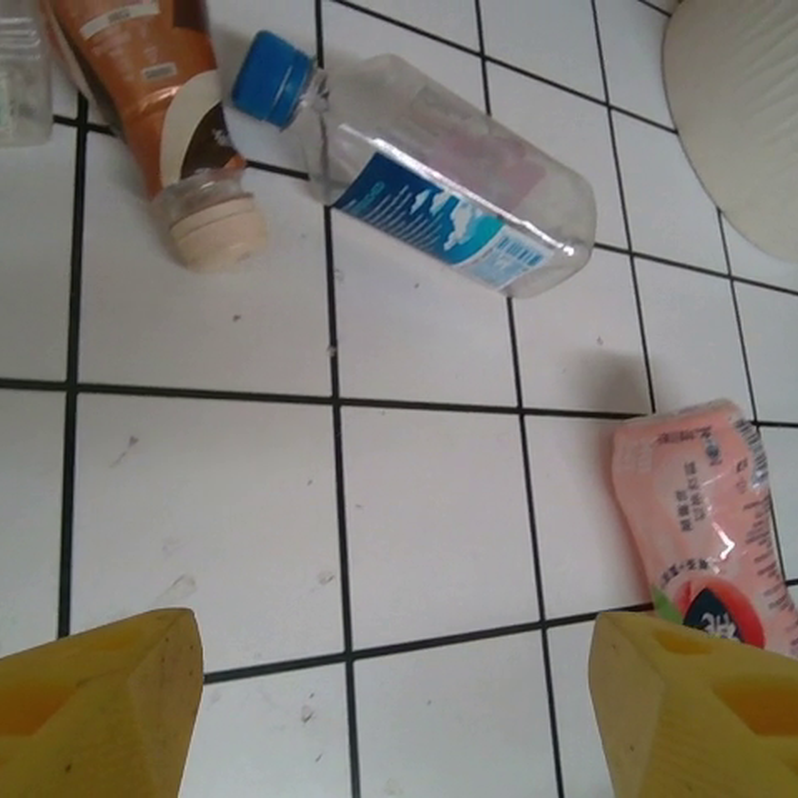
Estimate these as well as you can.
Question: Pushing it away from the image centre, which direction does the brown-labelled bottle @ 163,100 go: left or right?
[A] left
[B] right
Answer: [A]

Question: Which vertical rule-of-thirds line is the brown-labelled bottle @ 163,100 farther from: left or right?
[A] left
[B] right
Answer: [B]

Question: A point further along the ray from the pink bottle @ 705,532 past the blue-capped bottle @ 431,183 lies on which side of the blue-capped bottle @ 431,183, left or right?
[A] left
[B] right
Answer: [A]

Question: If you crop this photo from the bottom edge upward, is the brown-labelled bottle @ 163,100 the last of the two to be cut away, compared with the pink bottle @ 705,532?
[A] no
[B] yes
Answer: [B]

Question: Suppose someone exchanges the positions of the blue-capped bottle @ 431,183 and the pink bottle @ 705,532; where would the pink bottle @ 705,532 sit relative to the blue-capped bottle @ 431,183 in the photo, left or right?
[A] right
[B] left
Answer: [B]

